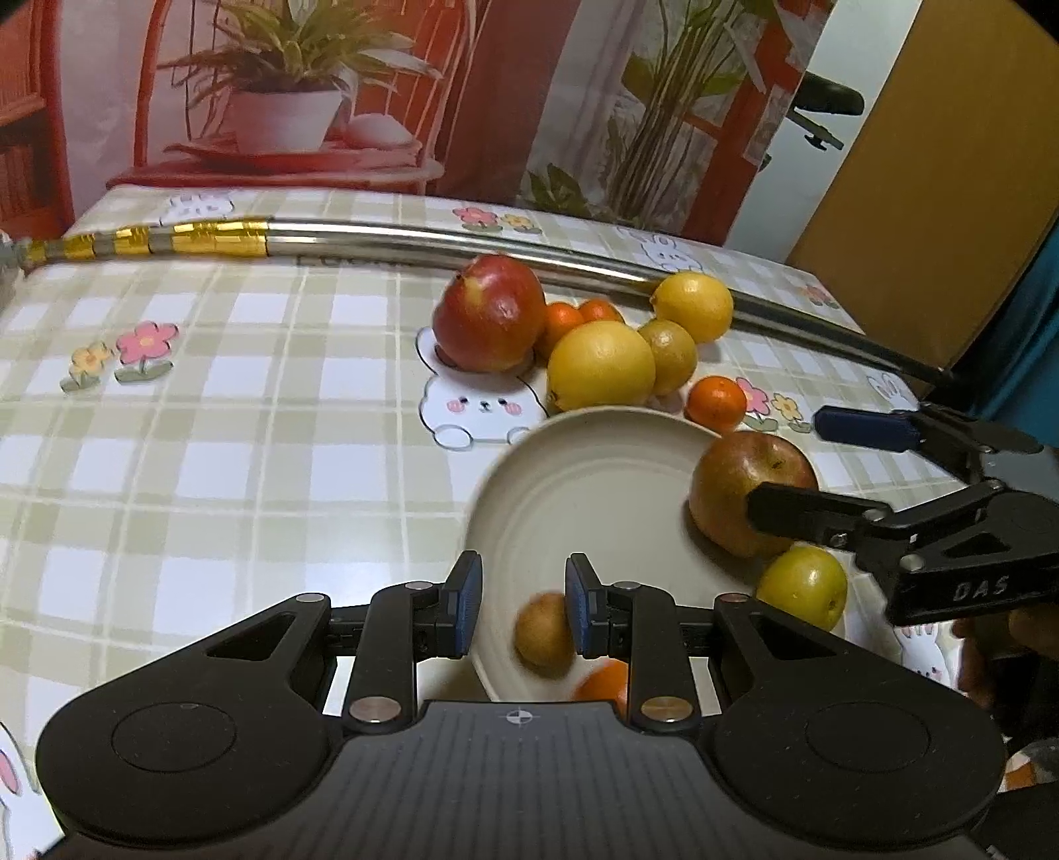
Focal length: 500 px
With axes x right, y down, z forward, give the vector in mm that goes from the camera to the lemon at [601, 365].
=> (41, -41, 246)
